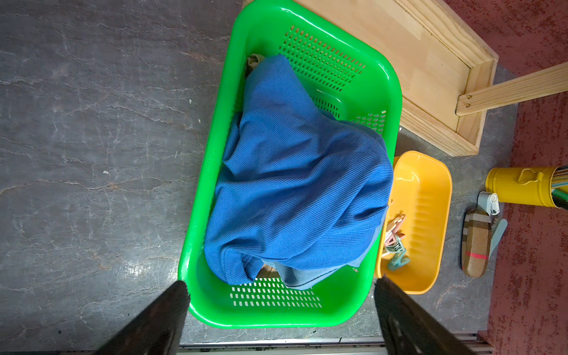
The gap from the gripper tips to the basket at <346, 74> is around 0.331 m.
